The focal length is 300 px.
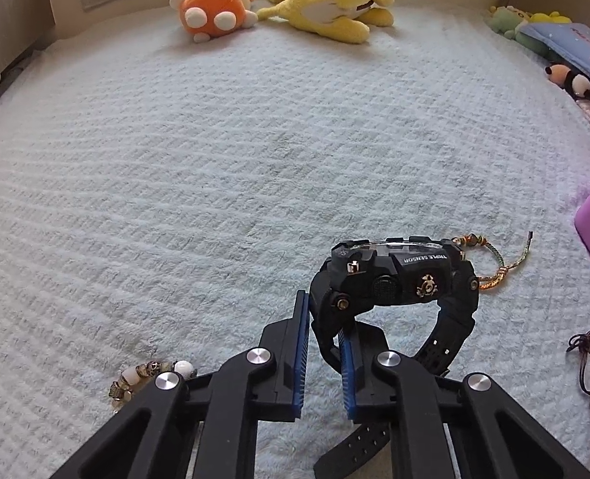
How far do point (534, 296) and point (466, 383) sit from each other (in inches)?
6.87

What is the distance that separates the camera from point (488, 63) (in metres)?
0.415

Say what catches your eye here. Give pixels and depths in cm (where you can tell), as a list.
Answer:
- black watch (396, 280): 8.6 cm
- orange plush (215, 7): 34.1 cm
- yellow plush (333, 7): 34.3 cm
- pillow (569, 48)

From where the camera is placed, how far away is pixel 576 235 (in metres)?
0.200

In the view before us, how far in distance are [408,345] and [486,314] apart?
0.205ft

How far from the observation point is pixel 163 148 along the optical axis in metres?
0.237

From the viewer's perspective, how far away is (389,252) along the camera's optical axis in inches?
3.69

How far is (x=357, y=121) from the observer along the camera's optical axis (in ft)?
0.868

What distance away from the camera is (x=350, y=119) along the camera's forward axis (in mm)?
265

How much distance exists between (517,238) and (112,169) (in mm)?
357

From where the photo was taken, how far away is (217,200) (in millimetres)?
208

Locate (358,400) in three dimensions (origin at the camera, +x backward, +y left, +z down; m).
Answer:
(-0.066, -0.015, 0.041)

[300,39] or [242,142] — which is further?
[300,39]

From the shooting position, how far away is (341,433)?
0.130 metres

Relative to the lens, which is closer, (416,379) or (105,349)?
(416,379)

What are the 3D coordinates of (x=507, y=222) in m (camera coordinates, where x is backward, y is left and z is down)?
(-0.205, -0.180, -0.013)

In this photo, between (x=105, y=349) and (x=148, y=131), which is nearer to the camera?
(x=105, y=349)

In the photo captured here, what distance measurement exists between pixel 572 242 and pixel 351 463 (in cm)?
28.0
